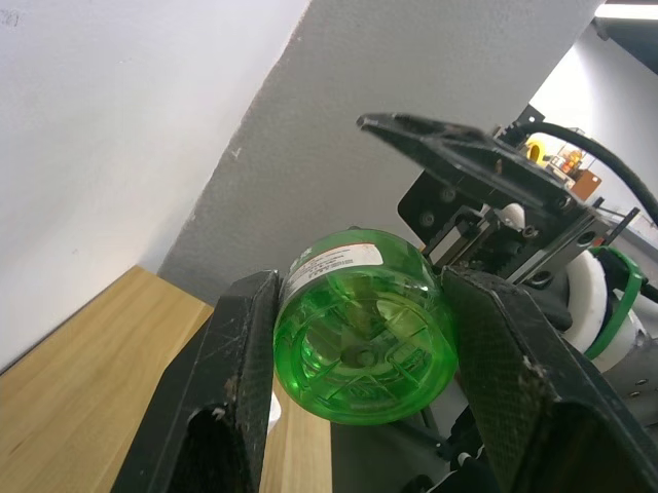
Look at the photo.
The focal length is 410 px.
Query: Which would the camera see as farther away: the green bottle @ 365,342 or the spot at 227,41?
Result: spot at 227,41
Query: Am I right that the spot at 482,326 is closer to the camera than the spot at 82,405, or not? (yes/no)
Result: Yes
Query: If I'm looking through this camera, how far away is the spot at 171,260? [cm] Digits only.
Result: 68.1
